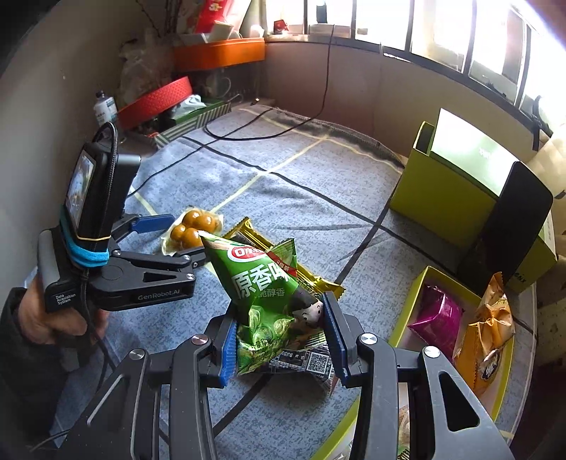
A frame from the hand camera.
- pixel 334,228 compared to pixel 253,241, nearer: Pixel 253,241.
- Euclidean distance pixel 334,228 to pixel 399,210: 10.2 centimeters.
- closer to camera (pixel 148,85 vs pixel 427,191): Pixel 427,191.
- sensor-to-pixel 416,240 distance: 23.2 centimeters.
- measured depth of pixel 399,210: 26.1 centimeters.
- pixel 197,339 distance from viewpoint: 7.5 centimeters.
